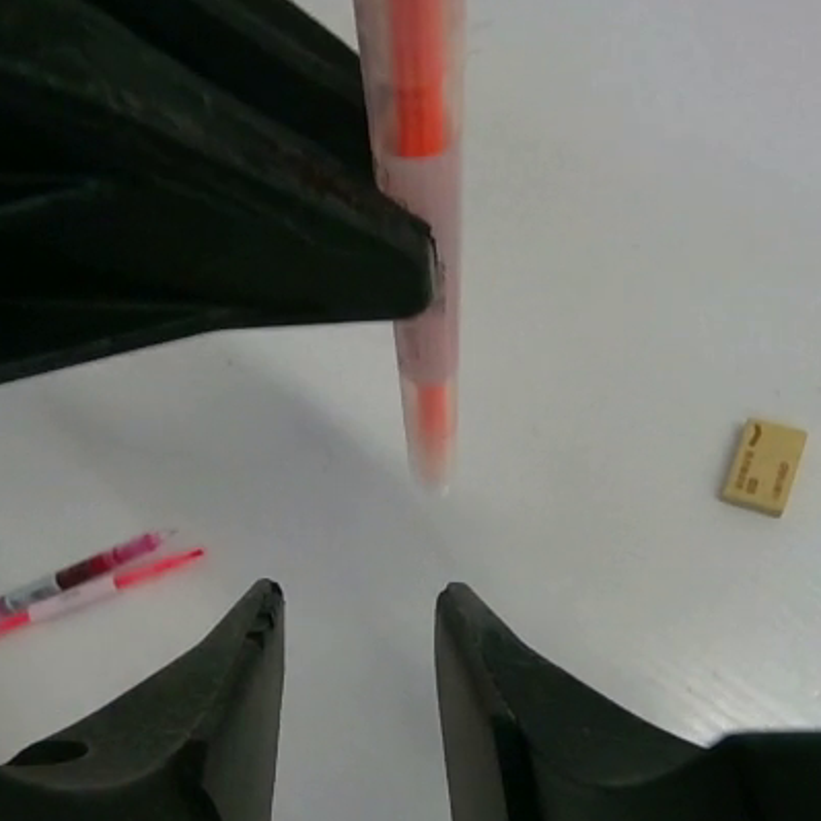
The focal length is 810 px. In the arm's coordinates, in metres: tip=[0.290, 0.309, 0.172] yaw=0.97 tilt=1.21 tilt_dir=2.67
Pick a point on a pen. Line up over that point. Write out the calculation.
Pen: pixel (408, 15)
Spot straight below the gripper: (512, 687)
Gap right in the image ≈ 0.035 m (as if seen from straight overhead; perspective puts the point's pixel left of the landing spot)
Gap up in the image ≈ 0.034 m
Image right, in the arm's axes = (cos(yaw), sin(yaw)) = (cos(0.97), sin(0.97)) = (0.565, 0.825)
Image up, in the arm's axes = (-sin(yaw), cos(yaw)) = (-0.825, 0.565)
Move = gap right · image right + gap up · image up = 0.035 · (0.565, 0.825) + 0.034 · (-0.825, 0.565) = (-0.008, 0.048) m
New position = tip + move = (0.290, 0.309) + (-0.008, 0.048) = (0.282, 0.357) m
Length of the move = √((-0.008)² + 0.048²) = 0.049 m
Lined up before the move (within 0.02 m)? 0.049 ≥ 0.02, so no
